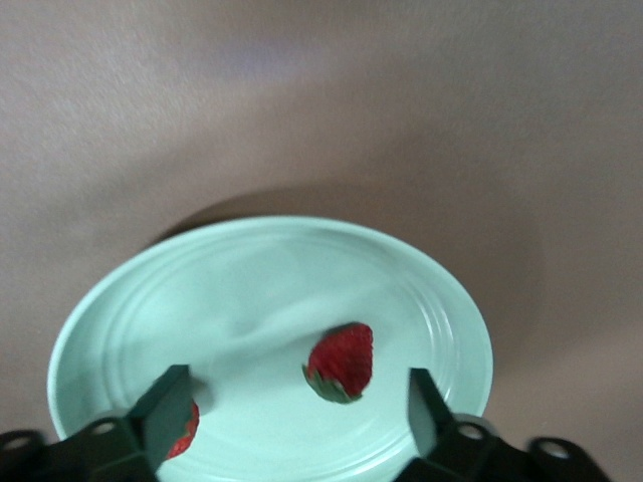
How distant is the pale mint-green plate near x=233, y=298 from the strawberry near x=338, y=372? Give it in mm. Looks like 60 millimetres.
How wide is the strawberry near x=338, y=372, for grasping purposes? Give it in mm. About 31 millimetres across.
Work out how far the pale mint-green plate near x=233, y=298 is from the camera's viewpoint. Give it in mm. Roughly 172 millimetres.
